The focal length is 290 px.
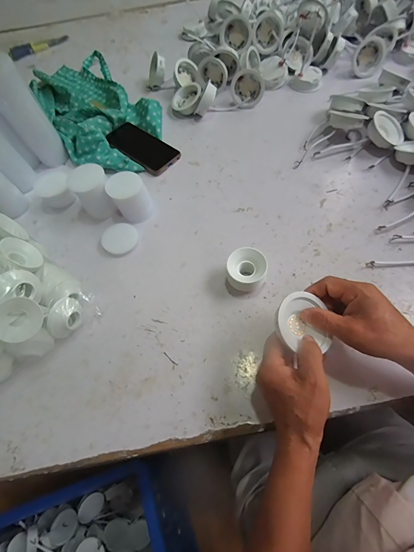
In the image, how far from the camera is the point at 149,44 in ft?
2.66

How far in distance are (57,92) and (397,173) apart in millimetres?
761

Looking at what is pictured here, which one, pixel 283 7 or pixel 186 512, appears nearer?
pixel 283 7

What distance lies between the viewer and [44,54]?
82.9cm

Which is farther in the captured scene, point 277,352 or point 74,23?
point 74,23

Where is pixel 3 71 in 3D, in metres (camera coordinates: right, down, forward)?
(-0.318, -0.320, 0.458)

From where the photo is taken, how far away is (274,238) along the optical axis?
1.596 feet

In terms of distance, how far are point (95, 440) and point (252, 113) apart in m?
0.67

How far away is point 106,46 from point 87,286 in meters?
0.76

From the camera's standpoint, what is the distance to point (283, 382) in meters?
0.29

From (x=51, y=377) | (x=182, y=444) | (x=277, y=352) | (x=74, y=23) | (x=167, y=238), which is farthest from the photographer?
(x=74, y=23)

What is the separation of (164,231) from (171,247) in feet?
0.12

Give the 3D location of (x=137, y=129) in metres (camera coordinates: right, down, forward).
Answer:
(-0.150, -0.316, 0.634)

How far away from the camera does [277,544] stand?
25.4cm

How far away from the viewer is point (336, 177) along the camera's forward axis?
1.767 feet

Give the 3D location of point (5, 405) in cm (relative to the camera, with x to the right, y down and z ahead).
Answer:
(-27.1, 17.4, 39.4)

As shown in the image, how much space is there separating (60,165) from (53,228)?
0.534 feet

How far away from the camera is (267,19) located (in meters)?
0.67

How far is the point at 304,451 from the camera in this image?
0.28m

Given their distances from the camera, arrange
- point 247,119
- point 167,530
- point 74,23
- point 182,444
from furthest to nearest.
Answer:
point 74,23
point 167,530
point 247,119
point 182,444

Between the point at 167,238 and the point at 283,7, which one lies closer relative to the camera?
the point at 167,238

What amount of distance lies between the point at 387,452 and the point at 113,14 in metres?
1.32

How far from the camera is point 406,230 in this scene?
0.48 meters
